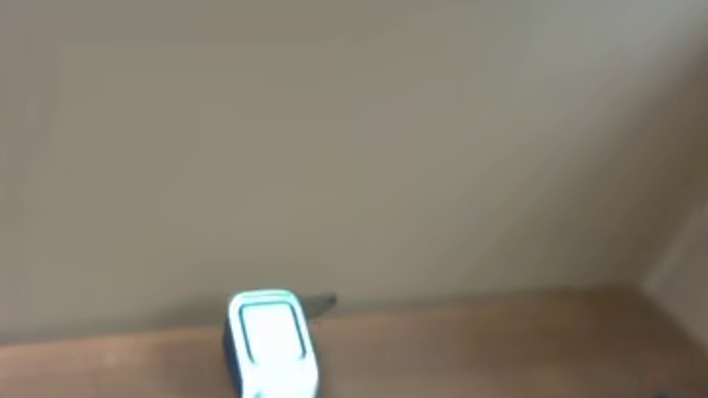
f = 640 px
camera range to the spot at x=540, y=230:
94 cm
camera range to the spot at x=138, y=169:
62 cm
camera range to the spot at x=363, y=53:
64 cm
